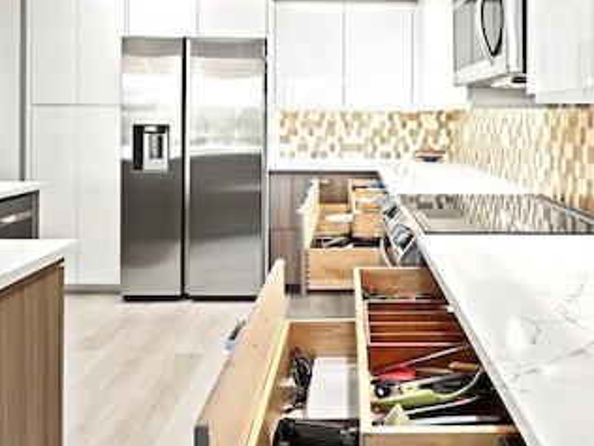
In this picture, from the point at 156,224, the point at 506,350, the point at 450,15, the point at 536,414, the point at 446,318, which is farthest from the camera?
the point at 156,224

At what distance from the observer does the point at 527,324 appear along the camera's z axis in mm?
1319

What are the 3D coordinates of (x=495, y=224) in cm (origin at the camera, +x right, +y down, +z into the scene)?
(60, 1, 254)

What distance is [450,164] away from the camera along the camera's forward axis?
6.28m

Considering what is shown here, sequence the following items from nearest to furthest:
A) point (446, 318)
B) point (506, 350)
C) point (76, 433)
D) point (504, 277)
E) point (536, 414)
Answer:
point (536, 414)
point (506, 350)
point (504, 277)
point (446, 318)
point (76, 433)

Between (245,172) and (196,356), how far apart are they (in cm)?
179

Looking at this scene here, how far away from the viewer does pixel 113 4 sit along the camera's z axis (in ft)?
20.2

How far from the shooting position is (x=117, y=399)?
379 cm

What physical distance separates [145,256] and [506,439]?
199 inches

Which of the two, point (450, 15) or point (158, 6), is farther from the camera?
point (158, 6)

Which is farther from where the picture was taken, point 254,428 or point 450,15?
point 450,15

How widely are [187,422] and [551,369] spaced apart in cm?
260

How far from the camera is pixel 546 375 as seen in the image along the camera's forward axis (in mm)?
1054

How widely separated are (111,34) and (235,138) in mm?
1163

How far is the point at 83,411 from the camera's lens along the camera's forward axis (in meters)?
3.65

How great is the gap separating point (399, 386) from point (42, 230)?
508 centimetres

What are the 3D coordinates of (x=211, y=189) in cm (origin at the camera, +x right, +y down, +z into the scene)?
(-59, -23, 599)

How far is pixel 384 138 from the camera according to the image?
6.82m

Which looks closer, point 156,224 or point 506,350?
point 506,350

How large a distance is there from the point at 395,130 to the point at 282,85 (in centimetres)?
98

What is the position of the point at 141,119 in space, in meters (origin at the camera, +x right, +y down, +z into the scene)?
(-1.06, -0.70, 5.98)

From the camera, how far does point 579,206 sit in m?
2.81

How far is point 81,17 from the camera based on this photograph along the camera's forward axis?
20.2 feet
